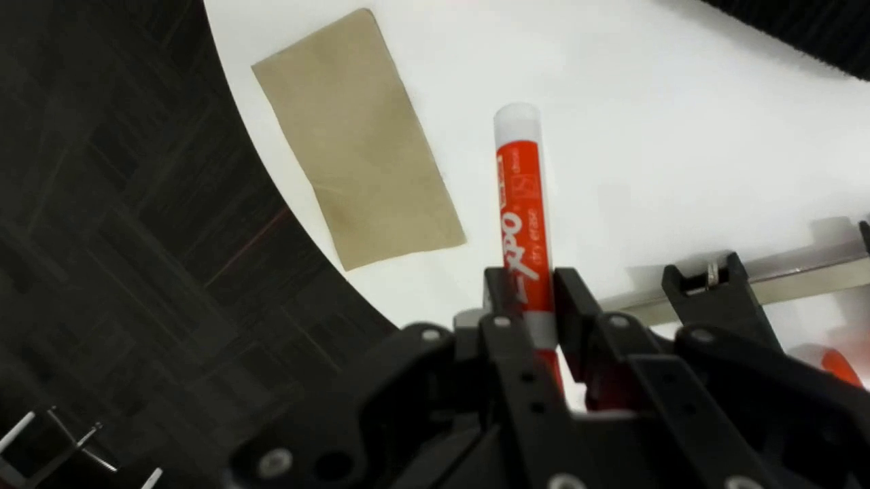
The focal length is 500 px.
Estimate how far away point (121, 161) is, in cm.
147.7
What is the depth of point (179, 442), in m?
2.22
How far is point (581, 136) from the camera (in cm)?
28.2
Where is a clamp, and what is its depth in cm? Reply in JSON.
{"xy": [720, 298], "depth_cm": 27.6}
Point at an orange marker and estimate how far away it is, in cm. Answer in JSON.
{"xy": [524, 210], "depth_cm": 16.8}
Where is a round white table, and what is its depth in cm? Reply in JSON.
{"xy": [605, 156], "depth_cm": 28.3}
